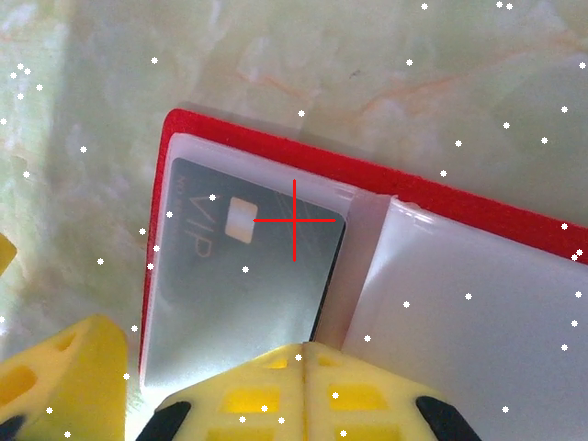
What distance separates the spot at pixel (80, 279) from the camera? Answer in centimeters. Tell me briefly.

That's 15.8 cm.

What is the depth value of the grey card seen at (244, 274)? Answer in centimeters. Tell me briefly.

10.0 cm.

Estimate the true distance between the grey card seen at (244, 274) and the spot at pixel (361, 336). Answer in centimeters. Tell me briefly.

3.5 cm or so.

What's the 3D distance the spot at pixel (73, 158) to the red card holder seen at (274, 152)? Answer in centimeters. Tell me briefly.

Roughly 10.1 cm in a straight line.

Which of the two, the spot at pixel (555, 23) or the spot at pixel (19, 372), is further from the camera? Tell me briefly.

Farther: the spot at pixel (19, 372)

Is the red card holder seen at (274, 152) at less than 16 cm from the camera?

Yes

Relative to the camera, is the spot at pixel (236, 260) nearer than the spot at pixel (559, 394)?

No

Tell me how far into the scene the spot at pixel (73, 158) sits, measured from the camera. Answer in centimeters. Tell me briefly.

14.7 cm, roughly.

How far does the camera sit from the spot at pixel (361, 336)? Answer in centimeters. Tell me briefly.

Depth: 8.8 cm.

